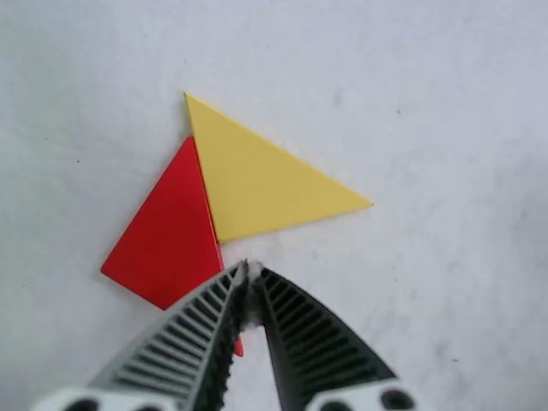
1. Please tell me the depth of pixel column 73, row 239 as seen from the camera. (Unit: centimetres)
16.1cm
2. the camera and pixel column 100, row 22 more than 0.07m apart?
yep
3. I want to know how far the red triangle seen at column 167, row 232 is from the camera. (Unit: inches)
6.3in
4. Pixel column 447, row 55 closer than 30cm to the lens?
yep
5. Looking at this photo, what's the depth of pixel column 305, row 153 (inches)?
6.3in
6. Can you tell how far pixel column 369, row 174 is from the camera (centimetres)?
16.0cm
